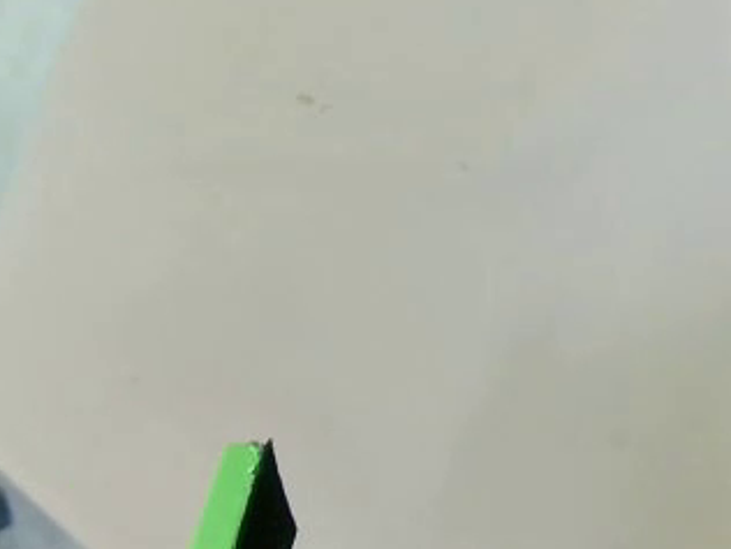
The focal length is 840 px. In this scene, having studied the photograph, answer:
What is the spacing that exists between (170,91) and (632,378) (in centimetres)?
29.7

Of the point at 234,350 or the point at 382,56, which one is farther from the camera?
the point at 234,350

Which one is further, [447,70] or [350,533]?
[350,533]

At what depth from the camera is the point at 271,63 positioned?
44.0cm

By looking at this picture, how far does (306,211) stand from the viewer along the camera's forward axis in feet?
1.439

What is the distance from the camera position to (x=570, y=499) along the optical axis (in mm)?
396

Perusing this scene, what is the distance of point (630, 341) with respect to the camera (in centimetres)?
37.9

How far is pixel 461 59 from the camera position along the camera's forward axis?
0.400 m

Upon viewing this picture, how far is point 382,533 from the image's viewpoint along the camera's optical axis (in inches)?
17.20

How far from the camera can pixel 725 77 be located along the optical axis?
0.351 metres

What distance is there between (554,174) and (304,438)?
0.636 feet

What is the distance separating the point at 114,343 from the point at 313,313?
13.9 cm

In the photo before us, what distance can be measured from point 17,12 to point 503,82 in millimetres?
1572

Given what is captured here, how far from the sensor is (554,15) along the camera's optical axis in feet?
1.246

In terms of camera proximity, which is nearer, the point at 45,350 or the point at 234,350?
the point at 234,350

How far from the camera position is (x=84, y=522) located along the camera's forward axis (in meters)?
0.522

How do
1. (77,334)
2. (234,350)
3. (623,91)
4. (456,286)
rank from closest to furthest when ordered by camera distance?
(623,91)
(456,286)
(234,350)
(77,334)

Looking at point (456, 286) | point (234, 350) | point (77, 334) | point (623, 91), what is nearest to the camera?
point (623, 91)

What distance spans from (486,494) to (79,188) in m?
0.300

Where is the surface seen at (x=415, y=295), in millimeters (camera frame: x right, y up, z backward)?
(25, -10, -419)

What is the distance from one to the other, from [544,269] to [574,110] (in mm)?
77

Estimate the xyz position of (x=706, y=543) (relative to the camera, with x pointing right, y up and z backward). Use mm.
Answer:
(162, -133, -371)

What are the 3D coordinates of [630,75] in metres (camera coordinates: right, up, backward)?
(0.122, 0.093, -0.369)
